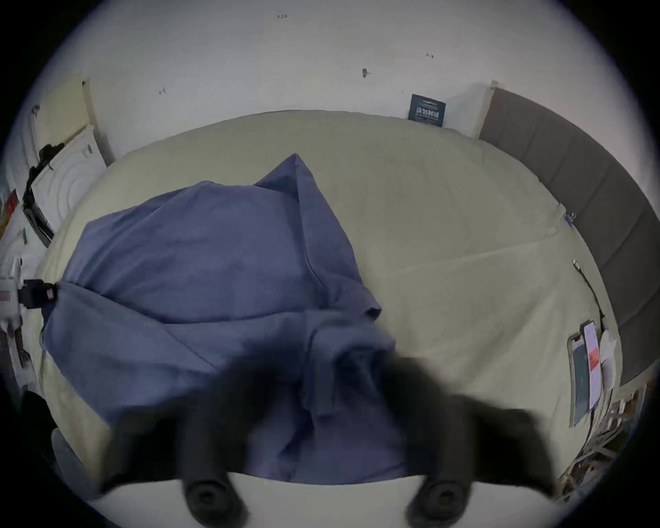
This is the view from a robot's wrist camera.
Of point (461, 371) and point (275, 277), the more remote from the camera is point (275, 277).
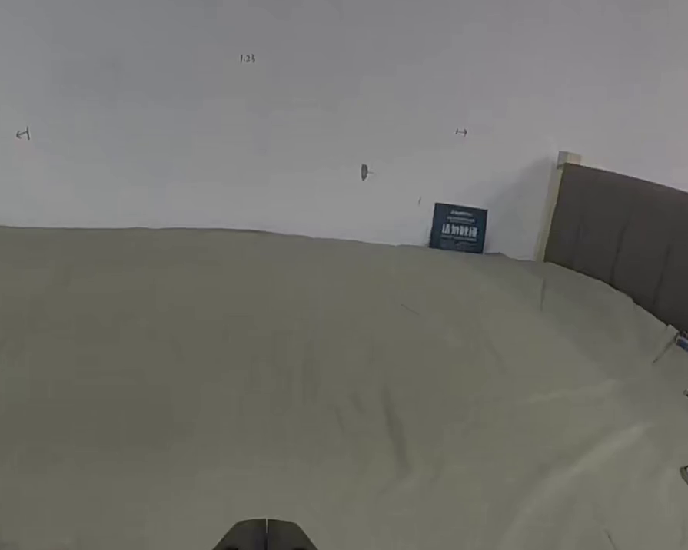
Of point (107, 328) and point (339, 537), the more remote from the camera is point (107, 328).
